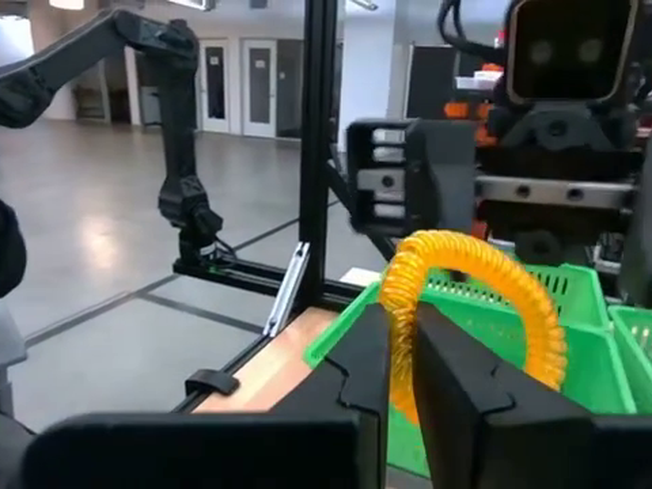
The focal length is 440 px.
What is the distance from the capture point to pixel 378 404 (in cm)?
5.9

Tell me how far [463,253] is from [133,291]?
103.97 inches

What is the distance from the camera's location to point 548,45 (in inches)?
6.77

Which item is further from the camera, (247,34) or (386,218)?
(247,34)

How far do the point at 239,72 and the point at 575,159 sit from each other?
221.73 inches

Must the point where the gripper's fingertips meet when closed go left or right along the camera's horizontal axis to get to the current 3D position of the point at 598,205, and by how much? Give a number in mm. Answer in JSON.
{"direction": "right", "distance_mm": 94}

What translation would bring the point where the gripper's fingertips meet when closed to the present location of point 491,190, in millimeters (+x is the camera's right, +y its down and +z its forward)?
(53, -42, 74)

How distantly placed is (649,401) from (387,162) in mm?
183

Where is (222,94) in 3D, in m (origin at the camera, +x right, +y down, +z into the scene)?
(-1.264, -1.845, 5.439)

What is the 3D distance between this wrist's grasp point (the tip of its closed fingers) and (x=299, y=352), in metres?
0.506

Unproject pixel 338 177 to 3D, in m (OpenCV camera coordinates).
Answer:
(0.021, -0.099, 0.644)

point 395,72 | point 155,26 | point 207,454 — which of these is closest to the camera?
point 207,454

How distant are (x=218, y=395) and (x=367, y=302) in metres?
0.300

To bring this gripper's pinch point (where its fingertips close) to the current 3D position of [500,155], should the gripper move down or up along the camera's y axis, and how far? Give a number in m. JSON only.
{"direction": "up", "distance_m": 0.057}

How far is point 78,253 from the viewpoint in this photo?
2.987 m

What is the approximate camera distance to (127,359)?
6.240 feet

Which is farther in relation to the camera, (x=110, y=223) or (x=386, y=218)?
(x=110, y=223)

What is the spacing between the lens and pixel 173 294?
2.507m

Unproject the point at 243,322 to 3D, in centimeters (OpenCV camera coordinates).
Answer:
(-41.1, 39.6, 223.9)

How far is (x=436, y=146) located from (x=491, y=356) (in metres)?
0.113

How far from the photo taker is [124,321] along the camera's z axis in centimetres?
220.2

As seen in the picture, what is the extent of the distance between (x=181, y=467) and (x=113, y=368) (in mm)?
2057

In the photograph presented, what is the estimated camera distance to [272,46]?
514.7 cm

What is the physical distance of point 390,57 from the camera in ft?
15.193

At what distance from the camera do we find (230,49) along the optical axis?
526.4cm

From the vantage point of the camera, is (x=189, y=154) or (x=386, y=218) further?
(x=189, y=154)

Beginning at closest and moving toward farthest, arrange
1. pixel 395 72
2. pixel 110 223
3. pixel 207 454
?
pixel 207 454
pixel 110 223
pixel 395 72
